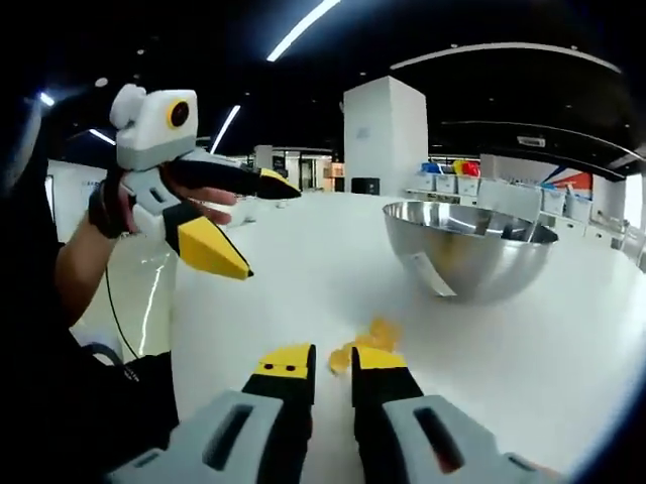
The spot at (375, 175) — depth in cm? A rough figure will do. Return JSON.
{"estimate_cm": 298}
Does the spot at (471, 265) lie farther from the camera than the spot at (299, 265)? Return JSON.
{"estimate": false}
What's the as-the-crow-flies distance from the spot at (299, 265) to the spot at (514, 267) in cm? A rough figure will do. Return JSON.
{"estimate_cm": 26}
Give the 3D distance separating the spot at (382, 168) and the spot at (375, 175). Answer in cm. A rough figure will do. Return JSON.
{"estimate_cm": 16}
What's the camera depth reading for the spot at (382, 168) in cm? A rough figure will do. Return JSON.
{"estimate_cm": 286}
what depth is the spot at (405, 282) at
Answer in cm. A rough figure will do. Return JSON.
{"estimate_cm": 24}
